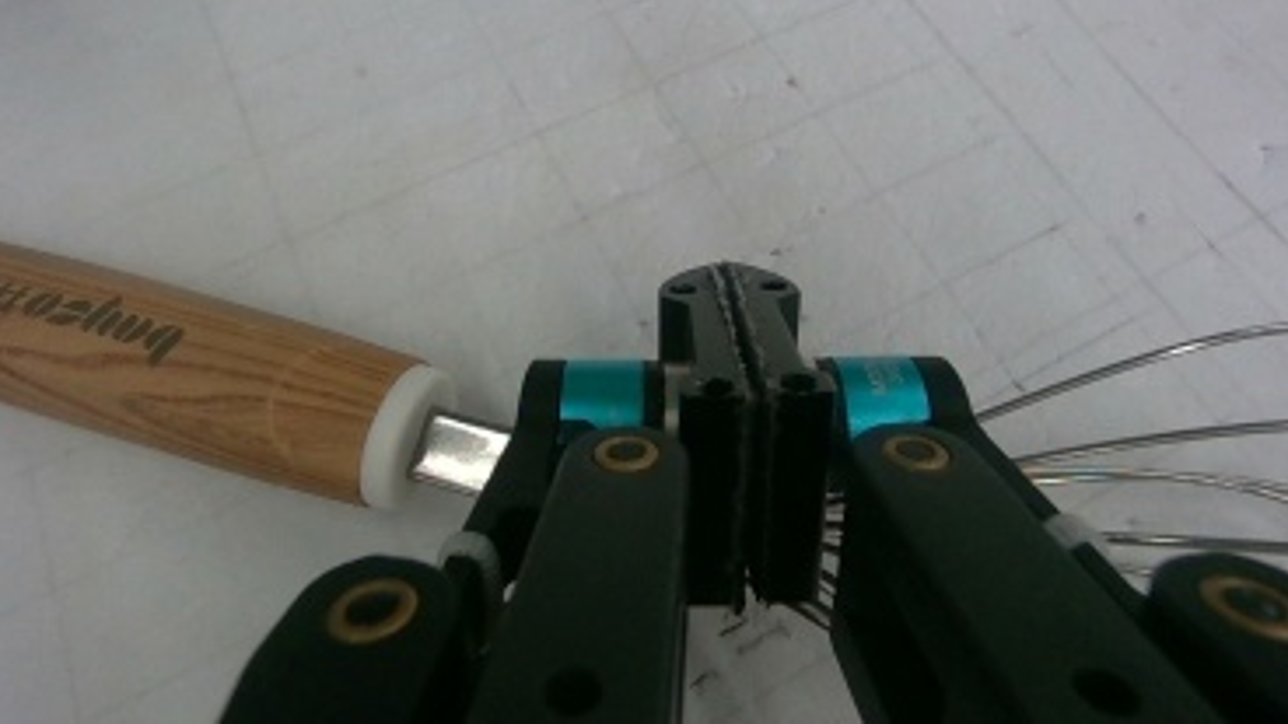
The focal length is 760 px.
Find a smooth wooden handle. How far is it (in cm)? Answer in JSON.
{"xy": [162, 365], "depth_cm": 10.2}
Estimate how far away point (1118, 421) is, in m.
0.12
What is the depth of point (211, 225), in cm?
13.3
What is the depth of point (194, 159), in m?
0.14
